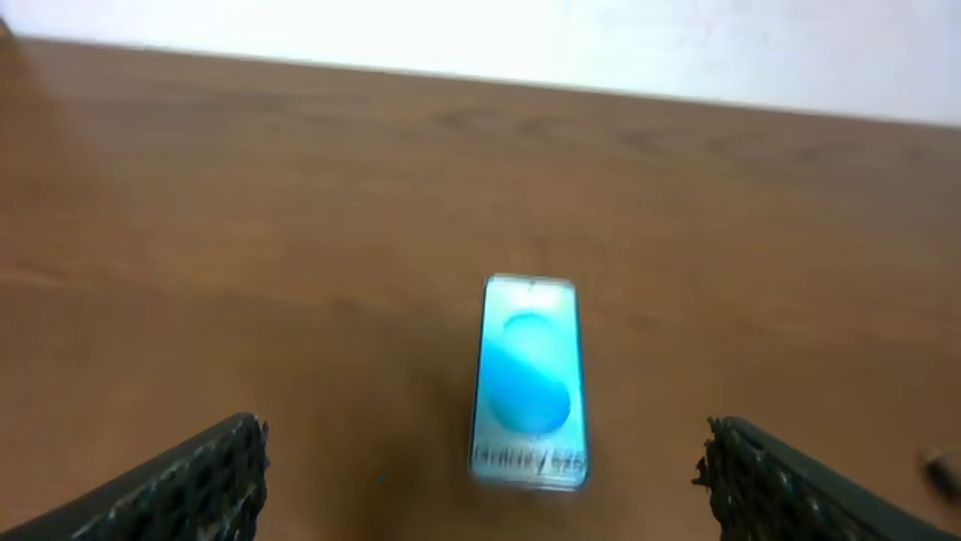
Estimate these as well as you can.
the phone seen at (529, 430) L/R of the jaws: Right.
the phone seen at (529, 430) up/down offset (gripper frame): 141 millimeters down.
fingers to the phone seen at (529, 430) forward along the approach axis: 149 millimeters.
